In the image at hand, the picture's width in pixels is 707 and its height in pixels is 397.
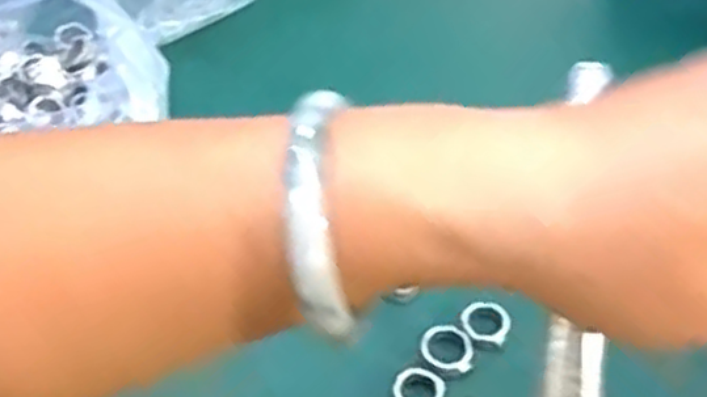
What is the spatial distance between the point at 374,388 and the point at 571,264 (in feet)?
0.66

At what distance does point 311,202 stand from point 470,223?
3.8 cm

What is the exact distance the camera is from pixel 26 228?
9.34 inches

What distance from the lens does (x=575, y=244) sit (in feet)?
0.67

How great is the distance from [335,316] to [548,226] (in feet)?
0.19

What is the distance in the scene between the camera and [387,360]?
398mm

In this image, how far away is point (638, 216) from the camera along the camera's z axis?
0.20m

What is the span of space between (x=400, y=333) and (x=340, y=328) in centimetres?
18.5

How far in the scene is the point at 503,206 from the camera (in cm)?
20.5

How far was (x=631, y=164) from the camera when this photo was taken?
0.659ft

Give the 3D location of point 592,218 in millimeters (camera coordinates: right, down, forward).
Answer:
(52, 4, 201)

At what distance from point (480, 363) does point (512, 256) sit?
0.661ft

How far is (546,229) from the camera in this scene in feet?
0.67

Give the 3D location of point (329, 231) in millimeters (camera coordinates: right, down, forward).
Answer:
(-6, 8, 216)

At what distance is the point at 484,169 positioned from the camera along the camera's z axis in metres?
0.21

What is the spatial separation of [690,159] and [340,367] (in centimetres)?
23.1

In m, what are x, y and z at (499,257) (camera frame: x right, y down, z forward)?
(0.033, 0.014, 0.210)

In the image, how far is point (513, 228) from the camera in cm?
20.5
